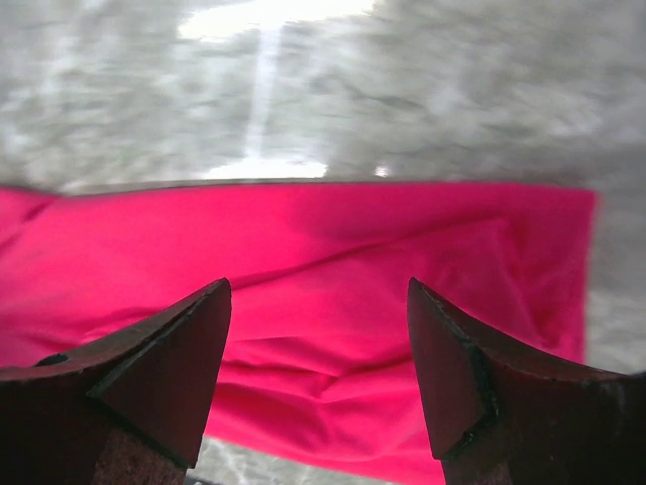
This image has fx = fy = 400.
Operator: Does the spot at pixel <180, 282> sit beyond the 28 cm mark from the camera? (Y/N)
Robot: N
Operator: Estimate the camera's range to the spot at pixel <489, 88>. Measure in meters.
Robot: It's roughly 0.133 m from the lens.
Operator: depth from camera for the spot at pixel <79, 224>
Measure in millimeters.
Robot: Close to 216 mm.
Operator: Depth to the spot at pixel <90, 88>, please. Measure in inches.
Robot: Around 7.3 in.
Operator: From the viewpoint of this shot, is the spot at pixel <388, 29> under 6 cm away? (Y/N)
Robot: N
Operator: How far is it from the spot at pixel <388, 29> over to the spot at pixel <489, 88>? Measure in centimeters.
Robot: The distance is about 4.0 cm.
